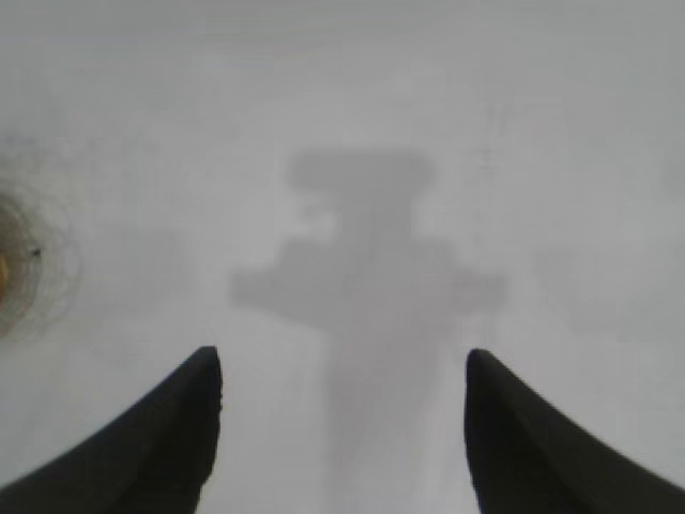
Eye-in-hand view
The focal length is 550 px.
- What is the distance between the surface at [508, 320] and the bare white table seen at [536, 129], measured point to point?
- 117 millimetres
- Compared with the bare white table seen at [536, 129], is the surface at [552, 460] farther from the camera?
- no
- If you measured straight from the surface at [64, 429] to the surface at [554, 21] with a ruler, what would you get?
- 387 millimetres
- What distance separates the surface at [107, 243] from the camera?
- 337 millimetres
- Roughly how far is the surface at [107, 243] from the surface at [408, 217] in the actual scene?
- 184 millimetres
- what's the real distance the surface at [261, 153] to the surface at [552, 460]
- 279 millimetres
